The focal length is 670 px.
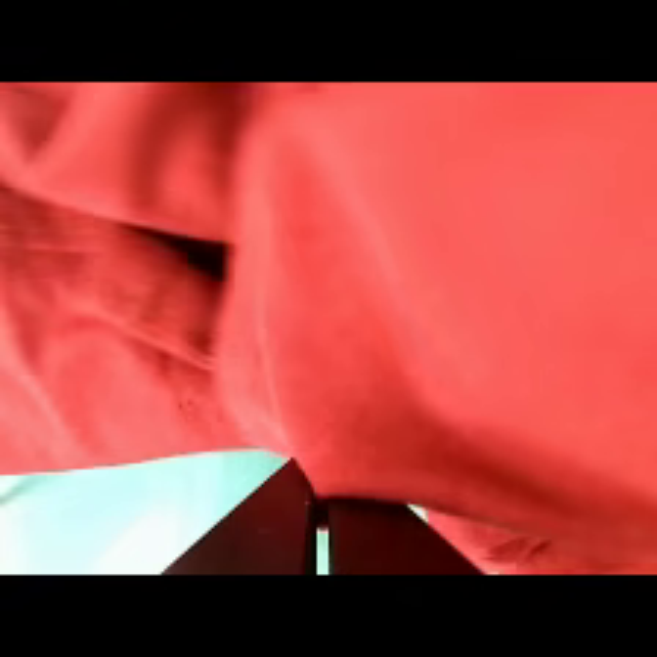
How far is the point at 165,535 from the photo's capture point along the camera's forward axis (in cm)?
34.0

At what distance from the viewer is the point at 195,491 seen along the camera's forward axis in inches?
12.56

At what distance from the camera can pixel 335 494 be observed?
0.473 feet

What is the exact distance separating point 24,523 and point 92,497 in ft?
0.286

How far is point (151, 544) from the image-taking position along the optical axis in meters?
0.350

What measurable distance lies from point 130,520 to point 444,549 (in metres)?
0.274

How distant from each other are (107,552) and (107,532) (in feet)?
0.041

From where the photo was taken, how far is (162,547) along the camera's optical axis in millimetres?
343

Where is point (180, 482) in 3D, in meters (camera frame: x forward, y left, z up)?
(0.325, 0.050, -0.057)

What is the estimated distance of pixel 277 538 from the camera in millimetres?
116

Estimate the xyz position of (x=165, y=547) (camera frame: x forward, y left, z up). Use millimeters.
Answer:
(342, 60, -93)

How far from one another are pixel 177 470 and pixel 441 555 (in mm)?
229

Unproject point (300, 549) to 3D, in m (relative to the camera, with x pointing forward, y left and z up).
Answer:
(0.114, -0.003, -0.032)

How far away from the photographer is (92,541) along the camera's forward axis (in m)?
0.387

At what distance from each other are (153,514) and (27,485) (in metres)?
0.126

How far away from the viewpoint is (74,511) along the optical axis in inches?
15.58

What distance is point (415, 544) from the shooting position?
0.115 metres
